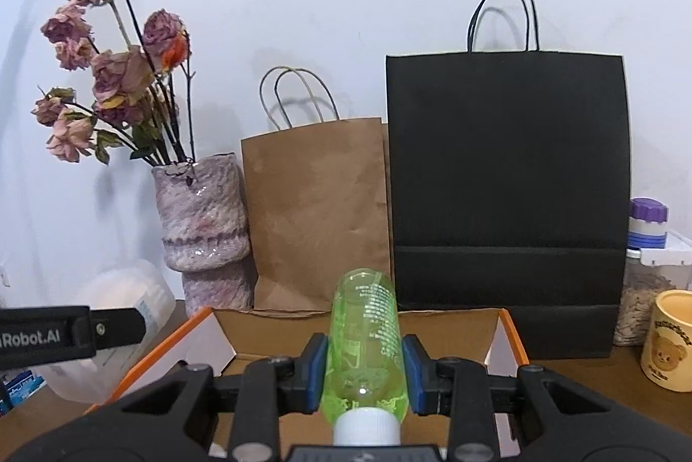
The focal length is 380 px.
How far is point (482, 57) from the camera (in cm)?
31.9
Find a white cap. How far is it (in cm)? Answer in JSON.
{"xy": [362, 426], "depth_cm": 9.3}
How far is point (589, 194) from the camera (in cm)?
31.8
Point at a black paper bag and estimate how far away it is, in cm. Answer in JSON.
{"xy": [509, 149], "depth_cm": 33.4}
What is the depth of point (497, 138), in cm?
33.5
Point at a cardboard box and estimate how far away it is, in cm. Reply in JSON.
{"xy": [480, 334], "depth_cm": 36.3}
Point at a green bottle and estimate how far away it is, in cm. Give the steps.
Pixel: (365, 355)
Edges: (328, 347), (400, 344)
Apparent span = sqrt((400 - 328)^2 + (347 - 344)^2) = 72 px
True span: about 2.5 cm
Depth = focal length * true span / apparent span = 380 * 2.5 / 72 = 13.2 cm
